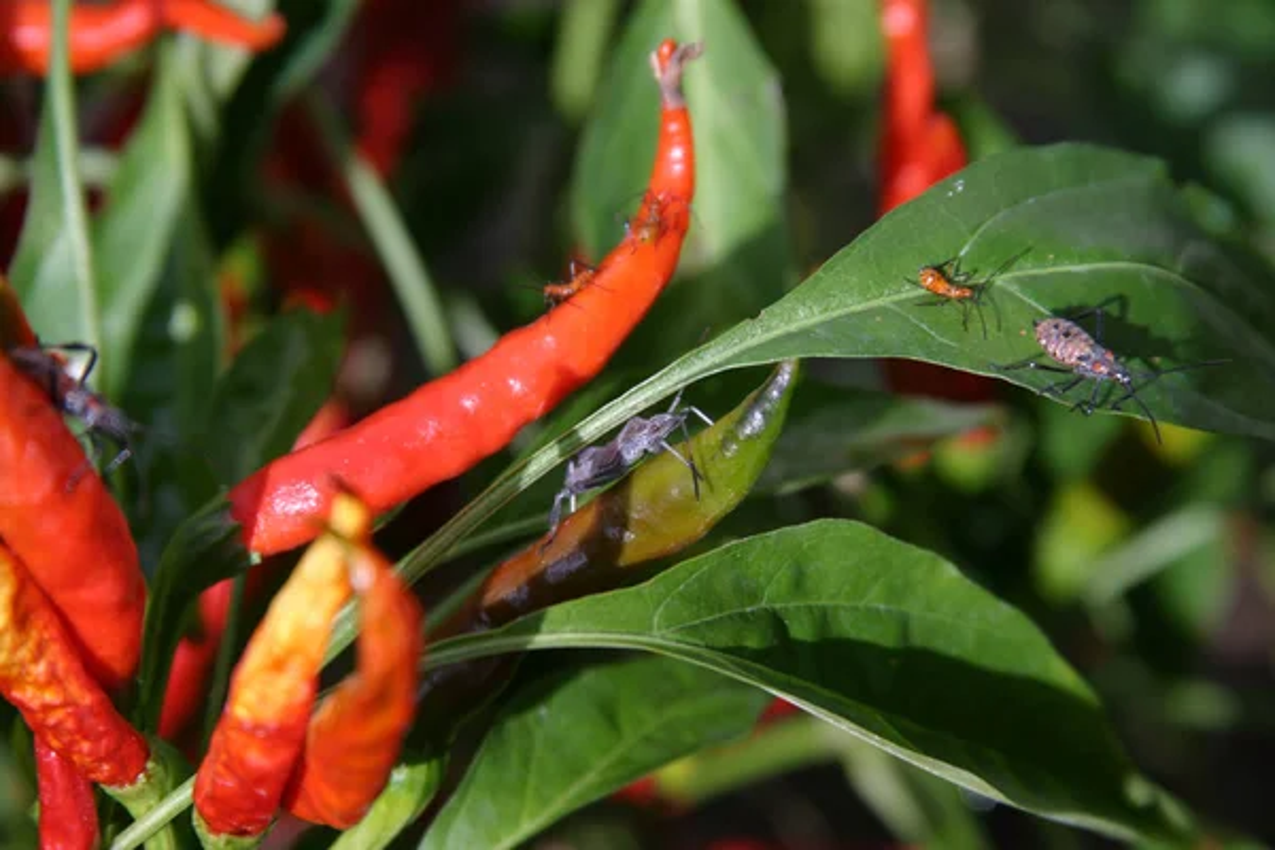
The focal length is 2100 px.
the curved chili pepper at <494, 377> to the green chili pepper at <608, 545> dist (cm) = 2
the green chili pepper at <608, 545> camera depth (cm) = 22
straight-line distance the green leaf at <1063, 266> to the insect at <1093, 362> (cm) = 1
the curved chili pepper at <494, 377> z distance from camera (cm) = 22
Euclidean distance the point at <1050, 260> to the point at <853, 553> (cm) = 4
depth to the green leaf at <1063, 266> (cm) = 23
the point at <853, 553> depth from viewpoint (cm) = 22
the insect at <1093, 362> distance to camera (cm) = 22
